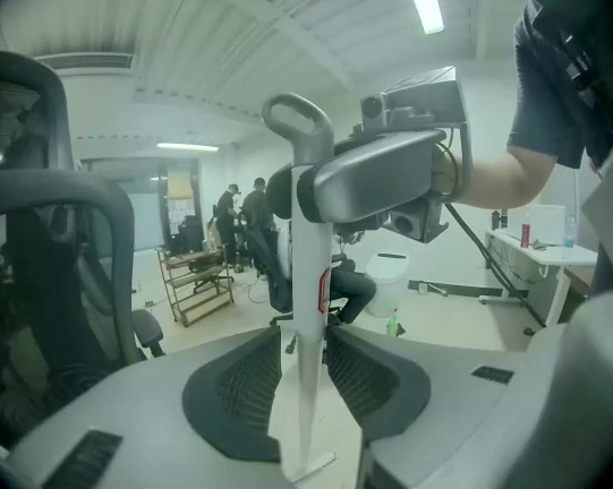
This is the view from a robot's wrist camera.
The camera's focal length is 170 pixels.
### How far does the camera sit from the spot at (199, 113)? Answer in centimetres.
Roughly 199.7 centimetres.

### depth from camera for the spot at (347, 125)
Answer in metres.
Roughly 2.042 metres.

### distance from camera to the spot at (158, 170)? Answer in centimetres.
Roughly 290.9 centimetres.

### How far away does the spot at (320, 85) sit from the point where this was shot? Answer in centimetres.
Roughly 198.0 centimetres.

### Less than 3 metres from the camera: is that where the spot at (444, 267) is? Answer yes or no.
Yes.

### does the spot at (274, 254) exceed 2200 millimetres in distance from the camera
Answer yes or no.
No.

